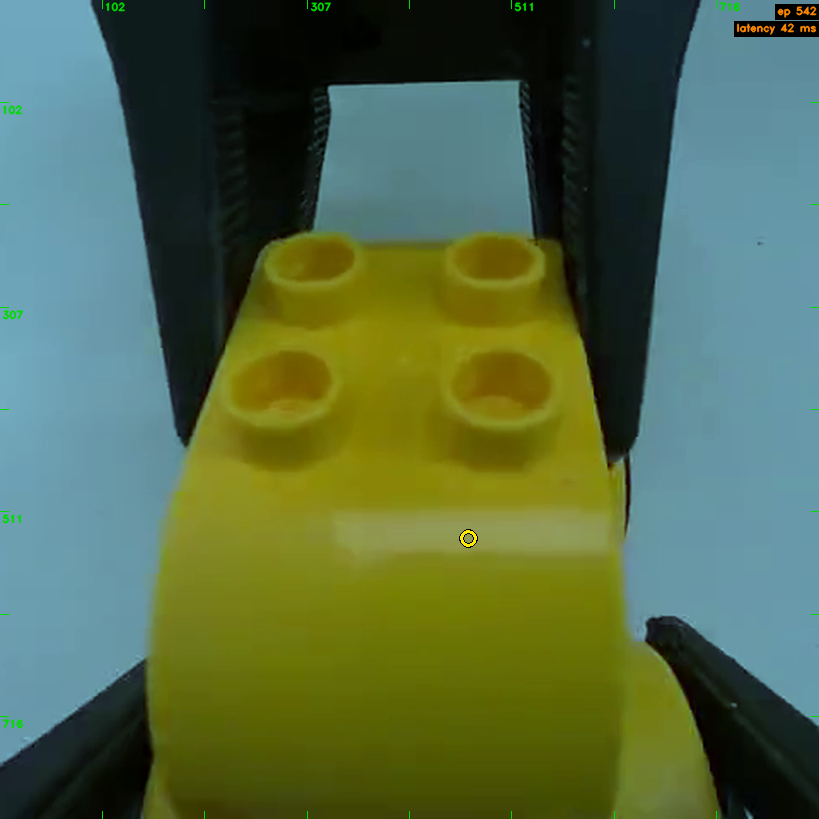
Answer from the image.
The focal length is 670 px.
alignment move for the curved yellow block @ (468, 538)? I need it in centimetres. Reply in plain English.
Lining up the fingers on the curved yellow block @ (468, 538) means moving them 0 centimetres right and 4 centimetres up.
